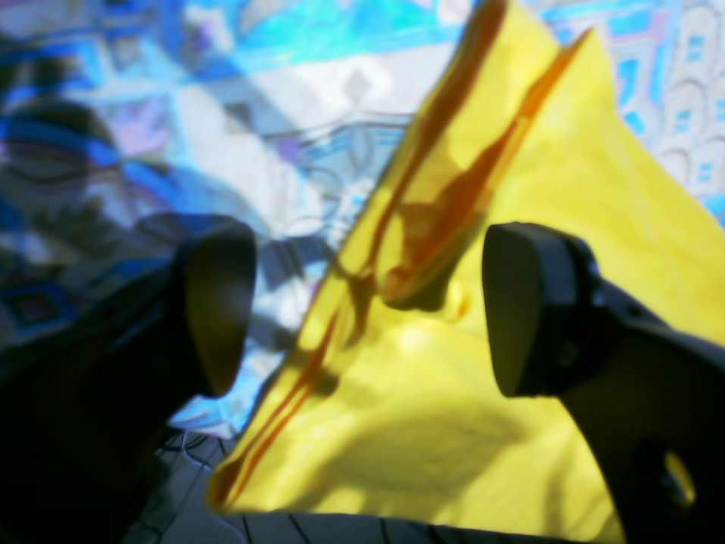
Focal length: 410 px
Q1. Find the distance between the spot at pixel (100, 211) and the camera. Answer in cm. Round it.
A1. 10

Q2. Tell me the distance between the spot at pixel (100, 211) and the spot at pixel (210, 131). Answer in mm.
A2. 32

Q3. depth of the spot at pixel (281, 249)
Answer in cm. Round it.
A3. 12

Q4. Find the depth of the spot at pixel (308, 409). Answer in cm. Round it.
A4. 13

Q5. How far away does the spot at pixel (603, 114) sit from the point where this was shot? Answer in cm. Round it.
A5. 15

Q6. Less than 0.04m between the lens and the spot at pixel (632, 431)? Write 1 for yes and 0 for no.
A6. 0

